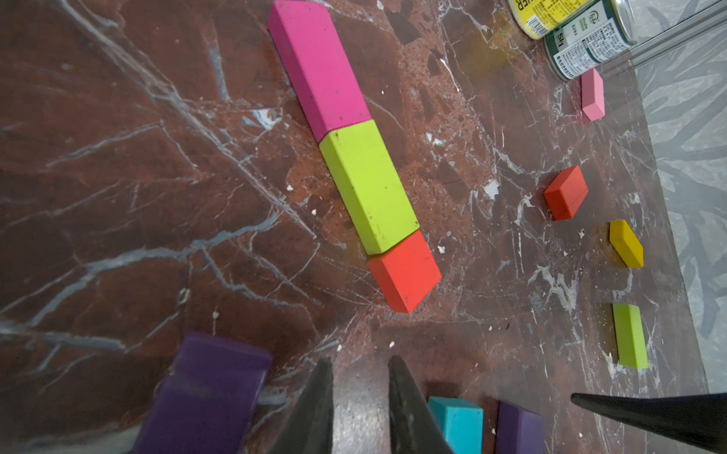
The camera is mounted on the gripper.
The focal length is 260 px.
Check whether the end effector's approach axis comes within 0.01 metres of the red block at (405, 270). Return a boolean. False
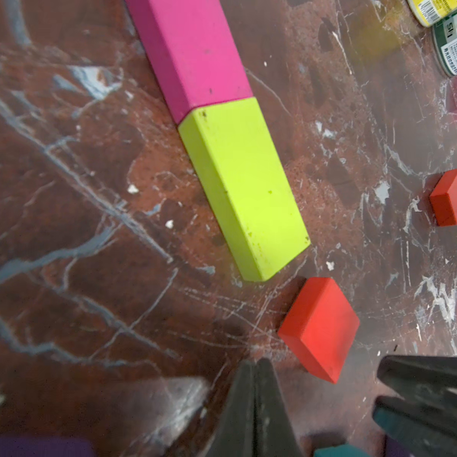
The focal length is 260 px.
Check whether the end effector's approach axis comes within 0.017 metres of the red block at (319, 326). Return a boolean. False
